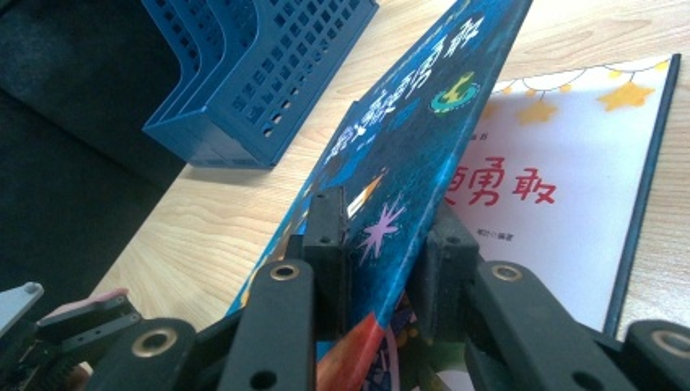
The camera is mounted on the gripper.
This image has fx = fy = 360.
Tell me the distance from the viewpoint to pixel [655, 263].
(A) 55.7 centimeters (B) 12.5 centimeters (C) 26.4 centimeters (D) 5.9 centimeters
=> (B)
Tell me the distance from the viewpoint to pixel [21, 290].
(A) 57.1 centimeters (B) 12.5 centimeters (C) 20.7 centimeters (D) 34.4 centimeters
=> (C)
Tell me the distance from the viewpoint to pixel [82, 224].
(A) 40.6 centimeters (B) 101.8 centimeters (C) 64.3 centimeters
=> (B)
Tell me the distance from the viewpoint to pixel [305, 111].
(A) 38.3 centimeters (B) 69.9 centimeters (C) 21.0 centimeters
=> (A)
